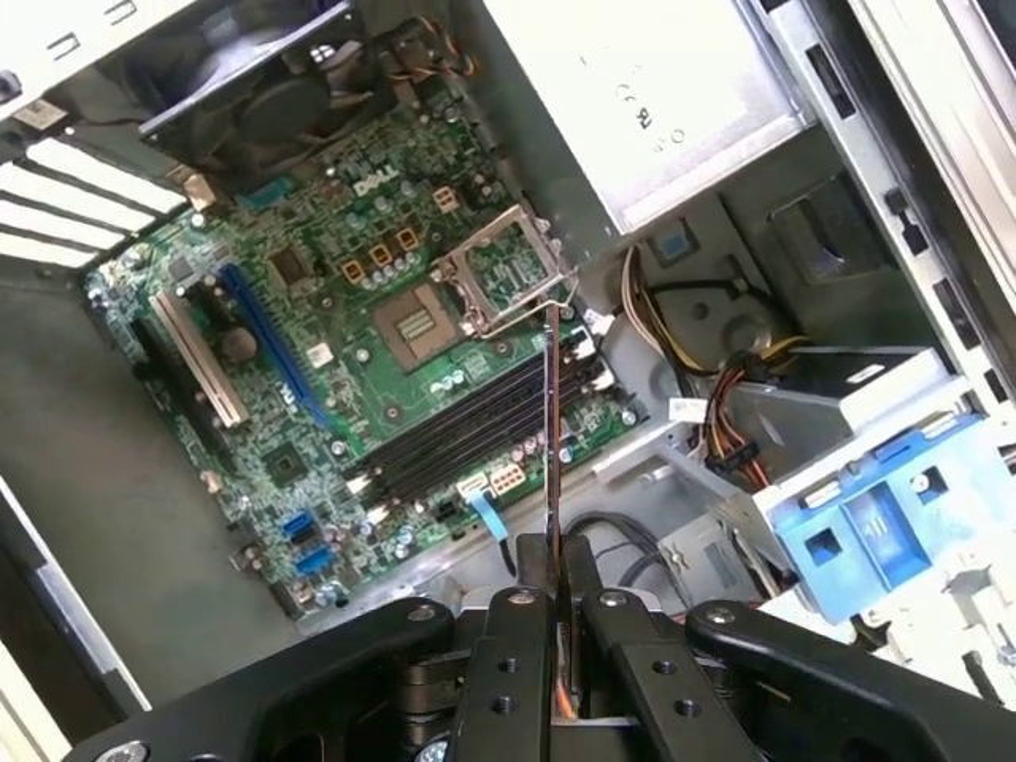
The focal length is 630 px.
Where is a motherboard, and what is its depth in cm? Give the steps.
Location: (334, 334)
Endpoints: (187, 454), (558, 249)
Apparent size = √((558 - 187)² + (454 - 249)²) = 424 px
Real size ≈ 25.1 cm
Distance from the camera = focal length × real size / apparent size = 630 × 25.1 / 424 = 37.3 cm
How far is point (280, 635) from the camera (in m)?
0.364
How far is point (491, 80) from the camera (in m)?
0.283
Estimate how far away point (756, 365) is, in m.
0.309
